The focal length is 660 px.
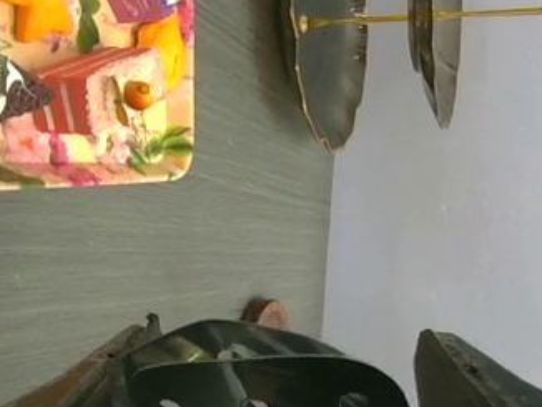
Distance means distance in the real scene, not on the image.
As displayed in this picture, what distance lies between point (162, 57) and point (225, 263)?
186mm

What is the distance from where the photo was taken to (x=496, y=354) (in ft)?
2.39

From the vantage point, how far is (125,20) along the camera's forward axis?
36.4 centimetres

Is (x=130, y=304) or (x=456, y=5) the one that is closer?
(x=130, y=304)

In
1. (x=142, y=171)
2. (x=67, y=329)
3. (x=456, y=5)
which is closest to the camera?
(x=67, y=329)

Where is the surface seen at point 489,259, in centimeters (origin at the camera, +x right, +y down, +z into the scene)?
(25.4, 6.6, 74.3)

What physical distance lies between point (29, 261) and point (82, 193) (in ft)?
0.17

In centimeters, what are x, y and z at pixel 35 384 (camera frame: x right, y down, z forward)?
(-11.5, 8.9, 31.8)

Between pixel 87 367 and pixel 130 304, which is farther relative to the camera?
pixel 130 304

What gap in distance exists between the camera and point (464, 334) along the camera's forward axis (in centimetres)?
74.3

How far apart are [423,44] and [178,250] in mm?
259

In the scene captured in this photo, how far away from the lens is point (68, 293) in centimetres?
33.9

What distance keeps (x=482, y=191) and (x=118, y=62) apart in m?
0.54

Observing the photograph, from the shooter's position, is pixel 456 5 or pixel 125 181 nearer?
pixel 125 181

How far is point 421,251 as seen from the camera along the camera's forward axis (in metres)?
0.77

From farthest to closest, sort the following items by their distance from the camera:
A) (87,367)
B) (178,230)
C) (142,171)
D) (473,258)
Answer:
(473,258) > (178,230) > (142,171) > (87,367)

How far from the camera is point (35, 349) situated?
31.8 centimetres

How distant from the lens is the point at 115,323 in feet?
1.24

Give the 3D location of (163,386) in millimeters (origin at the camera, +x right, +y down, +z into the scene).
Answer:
(-19, 33, 115)

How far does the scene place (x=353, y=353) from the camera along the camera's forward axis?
0.79 m

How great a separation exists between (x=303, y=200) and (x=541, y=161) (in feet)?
0.93

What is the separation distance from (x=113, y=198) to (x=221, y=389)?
27.4cm

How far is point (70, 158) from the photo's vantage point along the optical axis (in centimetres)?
33.6
